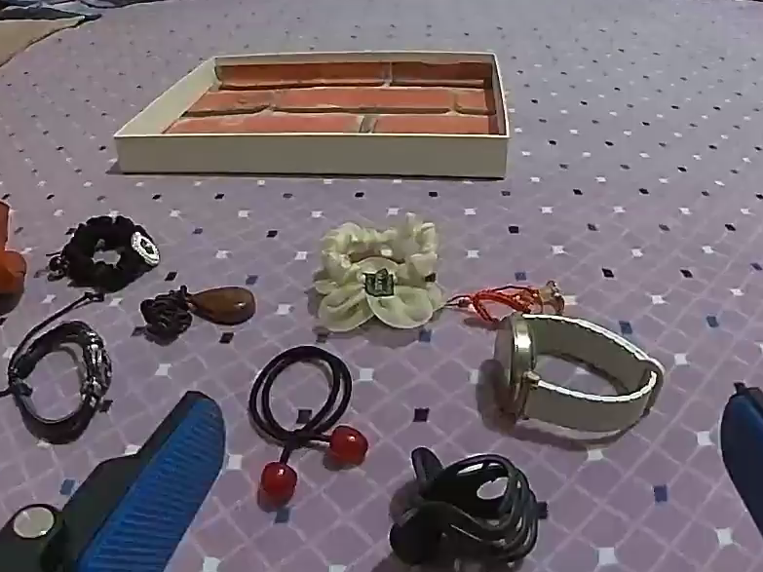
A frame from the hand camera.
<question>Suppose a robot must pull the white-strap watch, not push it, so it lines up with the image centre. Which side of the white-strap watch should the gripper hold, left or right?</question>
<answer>Left</answer>
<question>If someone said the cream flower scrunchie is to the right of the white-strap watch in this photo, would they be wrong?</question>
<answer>Yes</answer>
